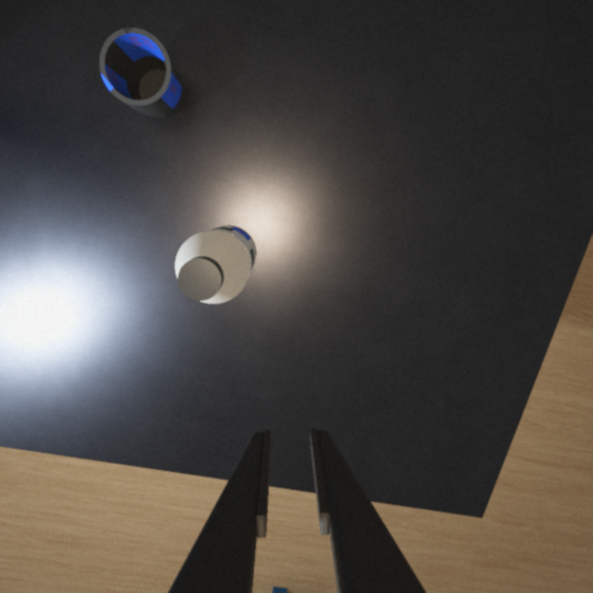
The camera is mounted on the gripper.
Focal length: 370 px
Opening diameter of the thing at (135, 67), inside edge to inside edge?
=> 2 inches.
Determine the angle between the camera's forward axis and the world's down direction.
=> 14°.
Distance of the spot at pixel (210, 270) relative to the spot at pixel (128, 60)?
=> 10 inches.
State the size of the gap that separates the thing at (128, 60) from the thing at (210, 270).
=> 5 inches.
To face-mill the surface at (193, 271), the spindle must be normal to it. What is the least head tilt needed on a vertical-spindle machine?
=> 0°.
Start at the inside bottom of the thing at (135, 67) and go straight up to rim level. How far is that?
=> 3 inches.
